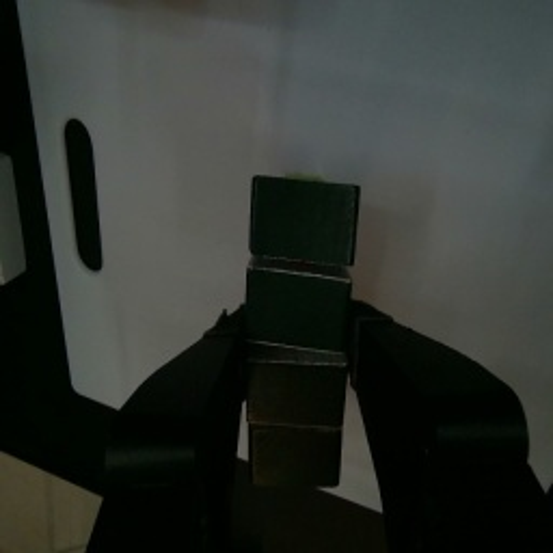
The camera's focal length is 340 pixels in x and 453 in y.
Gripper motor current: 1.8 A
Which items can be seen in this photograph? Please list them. Dark blocks, gripper fingers, white board
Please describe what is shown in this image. In a dimly lit scene, two black gripper fingers are positioned on either side of a row of dark blocks, with a white board that has a slotted handle behind them.
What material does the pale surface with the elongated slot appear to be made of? Apparently plastic
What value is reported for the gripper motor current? 1.8 A
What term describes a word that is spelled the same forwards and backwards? A palindrome
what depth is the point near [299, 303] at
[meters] Approximately 0.119 metres.
